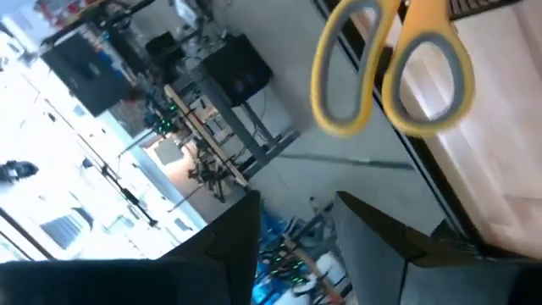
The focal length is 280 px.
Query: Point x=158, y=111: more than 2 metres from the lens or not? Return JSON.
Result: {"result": true}
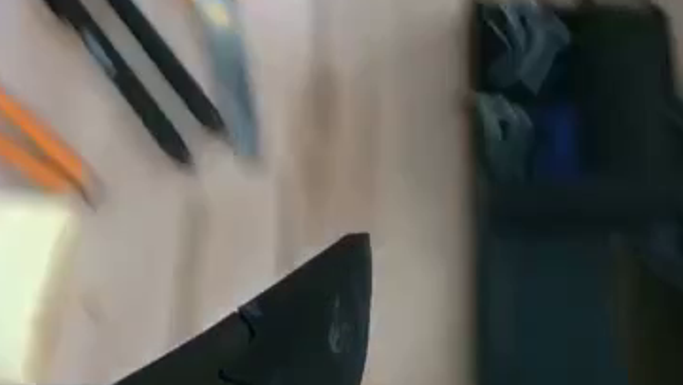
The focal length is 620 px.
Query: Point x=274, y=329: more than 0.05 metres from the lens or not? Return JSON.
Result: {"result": true}
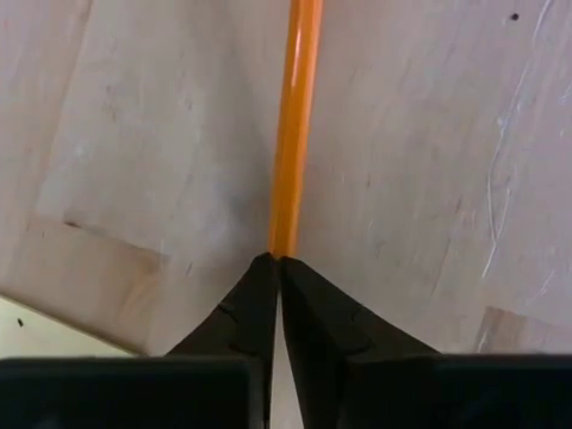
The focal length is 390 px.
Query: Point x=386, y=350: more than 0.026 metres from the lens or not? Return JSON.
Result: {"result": true}
